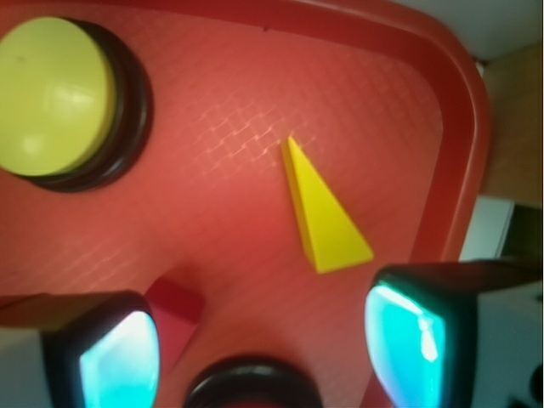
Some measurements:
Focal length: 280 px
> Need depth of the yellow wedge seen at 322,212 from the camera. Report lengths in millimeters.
115 mm
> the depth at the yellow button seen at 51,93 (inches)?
4.3 in
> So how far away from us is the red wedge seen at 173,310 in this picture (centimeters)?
13.1 cm
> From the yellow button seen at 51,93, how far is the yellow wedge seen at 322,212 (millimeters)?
122 mm
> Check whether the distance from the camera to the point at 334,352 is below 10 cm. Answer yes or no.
no
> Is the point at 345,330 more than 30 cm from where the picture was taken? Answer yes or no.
no
